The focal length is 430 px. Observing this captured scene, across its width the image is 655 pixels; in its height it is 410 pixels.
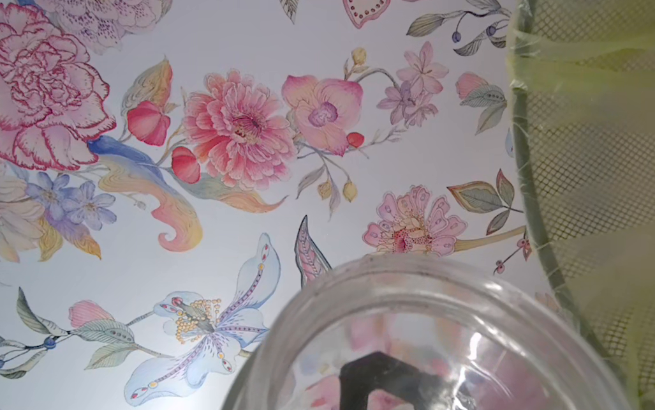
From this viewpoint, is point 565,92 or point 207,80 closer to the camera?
point 565,92

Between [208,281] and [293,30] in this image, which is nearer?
[293,30]

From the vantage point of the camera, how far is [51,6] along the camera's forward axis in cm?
53.2

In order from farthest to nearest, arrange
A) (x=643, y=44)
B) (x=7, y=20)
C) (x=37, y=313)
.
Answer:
1. (x=37, y=313)
2. (x=7, y=20)
3. (x=643, y=44)

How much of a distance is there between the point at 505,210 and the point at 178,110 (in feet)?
1.430

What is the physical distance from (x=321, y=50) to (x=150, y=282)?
1.119ft

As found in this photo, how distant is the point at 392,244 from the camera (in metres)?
0.582

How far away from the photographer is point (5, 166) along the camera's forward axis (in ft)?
1.822

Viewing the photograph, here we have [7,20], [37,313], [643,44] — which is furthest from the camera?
[37,313]

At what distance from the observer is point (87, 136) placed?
0.553 m

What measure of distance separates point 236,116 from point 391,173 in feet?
0.653

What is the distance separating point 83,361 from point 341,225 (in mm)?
357

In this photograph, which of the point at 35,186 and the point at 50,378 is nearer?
the point at 35,186

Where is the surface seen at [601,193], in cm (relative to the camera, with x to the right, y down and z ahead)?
(15.8, -0.7, 22.2)

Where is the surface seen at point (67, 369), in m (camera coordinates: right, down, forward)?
(-0.315, 0.194, 0.595)

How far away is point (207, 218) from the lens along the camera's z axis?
57.1 cm

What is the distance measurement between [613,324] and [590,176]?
0.262ft

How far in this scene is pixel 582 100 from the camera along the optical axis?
8.56 inches

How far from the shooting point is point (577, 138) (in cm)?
22.4

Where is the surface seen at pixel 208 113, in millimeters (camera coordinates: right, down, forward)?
(-133, -98, 553)

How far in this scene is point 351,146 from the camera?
56.0 cm

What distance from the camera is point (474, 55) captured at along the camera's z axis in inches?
21.24

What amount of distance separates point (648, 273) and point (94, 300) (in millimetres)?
595
